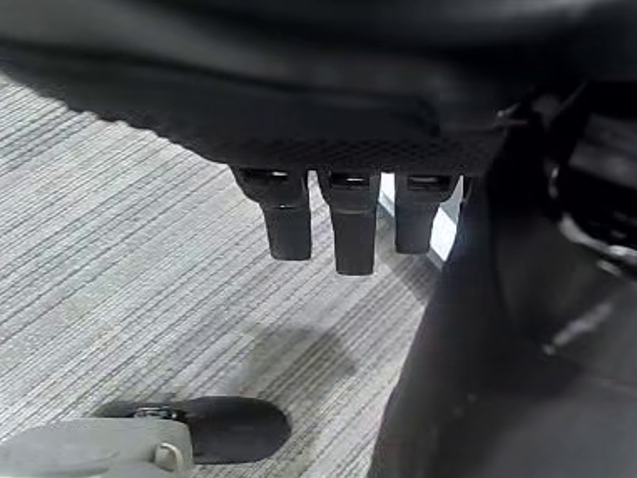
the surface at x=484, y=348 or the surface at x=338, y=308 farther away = surface at x=338, y=308
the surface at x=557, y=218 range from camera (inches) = 2.2
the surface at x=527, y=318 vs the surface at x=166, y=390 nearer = surface at x=527, y=318
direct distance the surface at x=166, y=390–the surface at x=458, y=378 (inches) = 23.4
